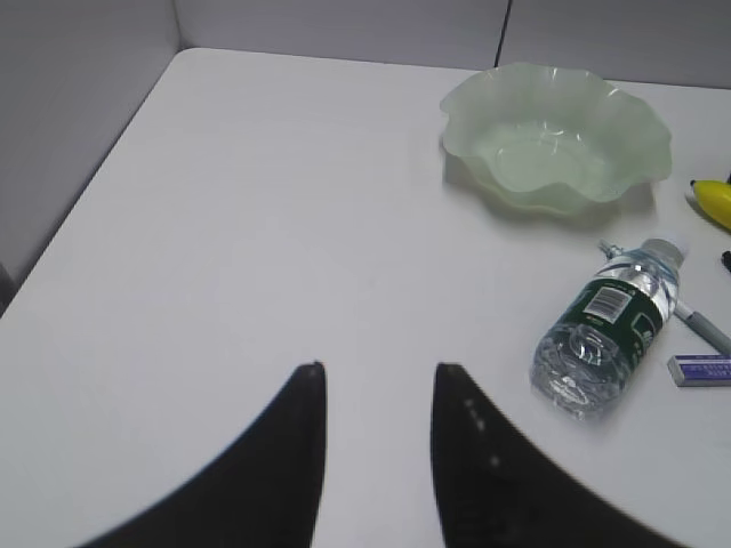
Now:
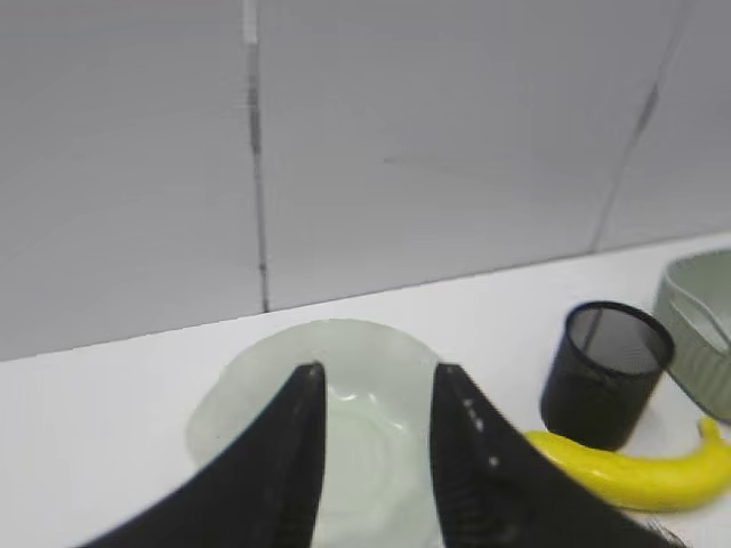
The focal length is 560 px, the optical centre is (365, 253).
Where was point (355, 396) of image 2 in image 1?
[564, 133]
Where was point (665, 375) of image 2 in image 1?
out of view
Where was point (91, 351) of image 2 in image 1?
[359, 65]
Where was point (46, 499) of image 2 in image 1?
[326, 135]
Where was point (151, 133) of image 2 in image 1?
out of view
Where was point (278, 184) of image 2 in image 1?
out of view
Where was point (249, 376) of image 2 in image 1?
[485, 90]
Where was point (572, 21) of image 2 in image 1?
out of view
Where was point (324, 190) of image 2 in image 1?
out of view
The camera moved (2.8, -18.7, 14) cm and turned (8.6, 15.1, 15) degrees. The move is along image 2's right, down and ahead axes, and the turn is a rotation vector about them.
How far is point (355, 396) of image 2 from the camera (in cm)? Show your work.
Match in image 1: (564, 133)
Lens distortion: small
Without the rotation = (564, 133) rotated by (-8.6, -15.1, -15) degrees = (383, 197)
Shift in y = 197 - 396 = -199 px
Pixels from centre = 197 - 253 = -56 px
Depth = (focal length * move down - pixels from centre * move ahead) / shift = (560 * (-18.7) - (-56) * 14) / (-199) = (-10472 - (-784)) / (-199) = -9688 / (-199) = 48.7 cm
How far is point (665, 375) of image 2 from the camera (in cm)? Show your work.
Match in image 1: out of view, so can't triangulate
Depth by eye ~ 53.1 cm
